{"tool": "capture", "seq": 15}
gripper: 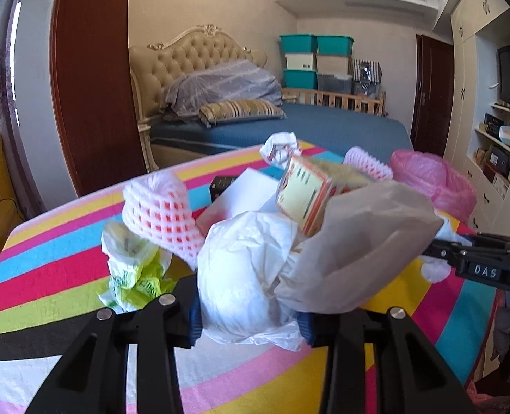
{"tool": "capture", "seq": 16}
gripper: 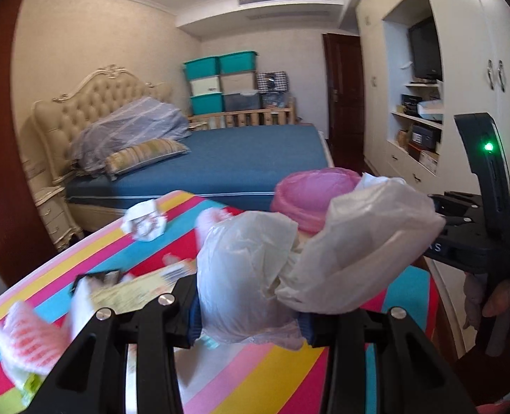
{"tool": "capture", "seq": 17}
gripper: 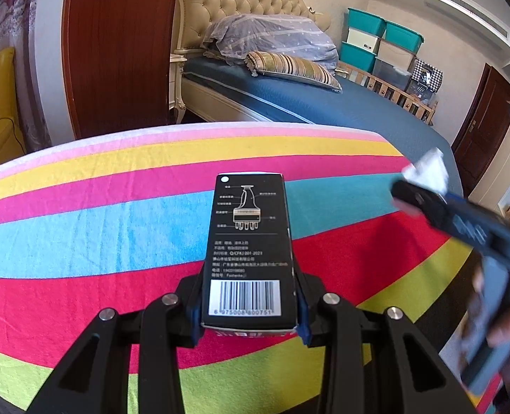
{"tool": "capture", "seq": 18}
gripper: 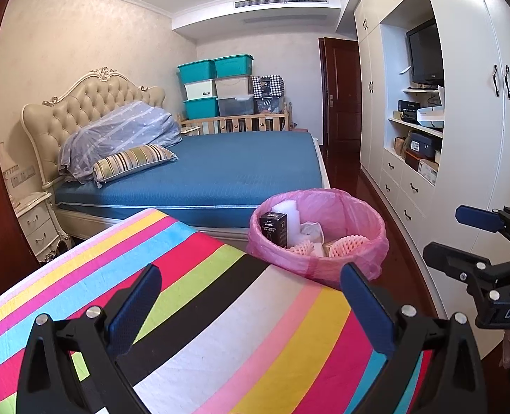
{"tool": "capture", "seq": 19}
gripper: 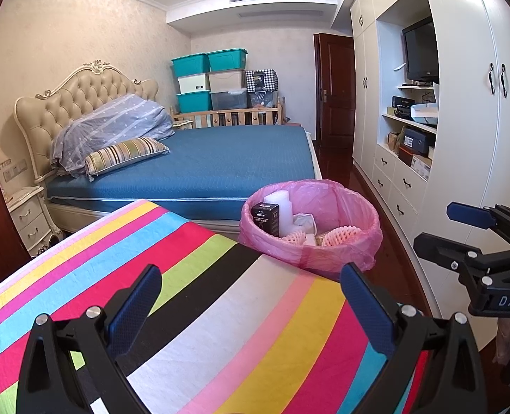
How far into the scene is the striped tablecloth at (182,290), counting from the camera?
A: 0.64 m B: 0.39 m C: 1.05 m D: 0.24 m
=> D
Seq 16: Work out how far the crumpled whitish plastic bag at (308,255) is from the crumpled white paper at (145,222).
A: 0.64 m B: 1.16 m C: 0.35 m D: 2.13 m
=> C
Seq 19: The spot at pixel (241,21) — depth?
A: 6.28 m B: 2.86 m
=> B
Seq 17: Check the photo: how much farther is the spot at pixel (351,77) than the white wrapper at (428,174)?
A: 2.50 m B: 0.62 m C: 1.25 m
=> A
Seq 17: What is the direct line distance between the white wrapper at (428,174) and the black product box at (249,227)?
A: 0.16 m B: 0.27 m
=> A
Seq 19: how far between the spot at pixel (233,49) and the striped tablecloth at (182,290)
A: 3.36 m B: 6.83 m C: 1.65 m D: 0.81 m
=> A
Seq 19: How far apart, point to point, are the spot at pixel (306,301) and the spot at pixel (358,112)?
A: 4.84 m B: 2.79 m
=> B
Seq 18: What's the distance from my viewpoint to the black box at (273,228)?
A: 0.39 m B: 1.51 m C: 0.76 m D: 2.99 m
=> A
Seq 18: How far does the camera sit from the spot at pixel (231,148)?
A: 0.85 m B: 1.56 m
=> B
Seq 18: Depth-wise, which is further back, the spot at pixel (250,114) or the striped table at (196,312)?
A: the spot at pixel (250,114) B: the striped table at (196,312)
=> A
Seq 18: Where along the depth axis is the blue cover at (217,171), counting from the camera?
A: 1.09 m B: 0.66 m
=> A
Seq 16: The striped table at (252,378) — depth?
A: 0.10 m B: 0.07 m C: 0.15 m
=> C
